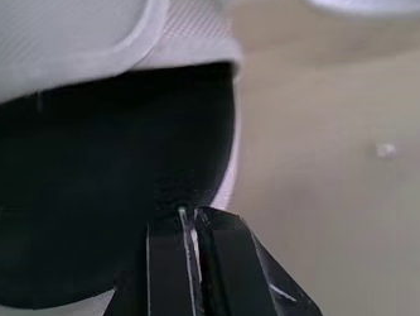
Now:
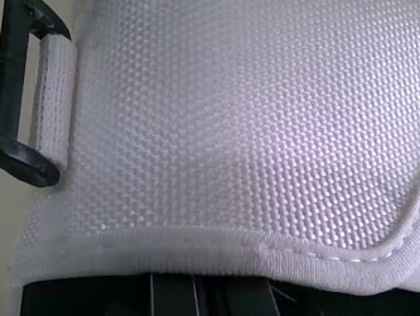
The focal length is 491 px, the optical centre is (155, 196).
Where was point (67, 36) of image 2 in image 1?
out of view
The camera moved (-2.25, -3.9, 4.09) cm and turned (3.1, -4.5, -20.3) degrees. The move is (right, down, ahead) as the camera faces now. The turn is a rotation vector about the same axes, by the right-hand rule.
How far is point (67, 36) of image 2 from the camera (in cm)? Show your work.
Match in image 1: out of view, so can't triangulate
Estimated depth ≈ 8.9 cm
